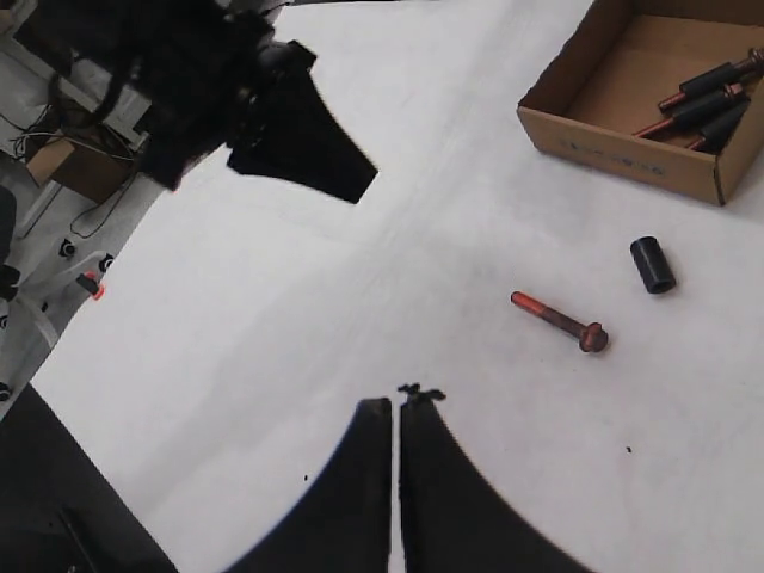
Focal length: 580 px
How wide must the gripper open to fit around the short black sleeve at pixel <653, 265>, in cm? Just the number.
1.9
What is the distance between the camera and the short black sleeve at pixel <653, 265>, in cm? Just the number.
37.9
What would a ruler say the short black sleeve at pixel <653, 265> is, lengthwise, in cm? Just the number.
3.9
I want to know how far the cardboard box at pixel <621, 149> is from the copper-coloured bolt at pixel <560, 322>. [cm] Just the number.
12.6
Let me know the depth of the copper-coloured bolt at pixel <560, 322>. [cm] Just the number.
39.5
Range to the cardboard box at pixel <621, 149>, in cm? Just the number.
40.4
